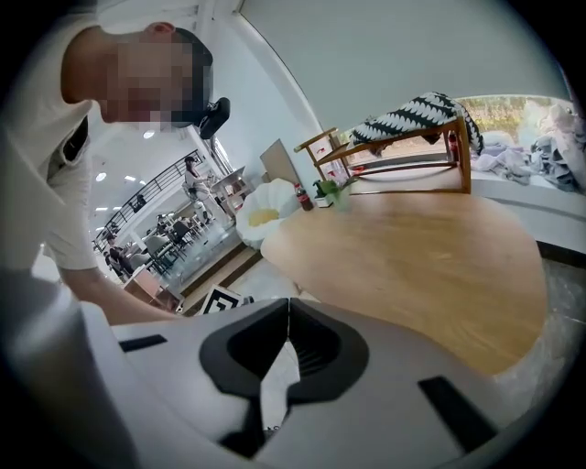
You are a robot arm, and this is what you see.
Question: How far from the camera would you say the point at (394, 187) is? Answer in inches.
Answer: It's about 20.8 inches away.

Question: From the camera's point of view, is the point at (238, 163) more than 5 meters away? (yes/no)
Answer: no

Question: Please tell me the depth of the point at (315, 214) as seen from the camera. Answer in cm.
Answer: The camera is 67.9 centimeters from the point at (315, 214).

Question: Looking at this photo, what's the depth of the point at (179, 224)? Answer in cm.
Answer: Around 340.2 centimeters.

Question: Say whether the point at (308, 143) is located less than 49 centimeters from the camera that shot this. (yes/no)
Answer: no

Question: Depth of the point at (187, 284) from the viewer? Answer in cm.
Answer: About 152.9 centimeters.

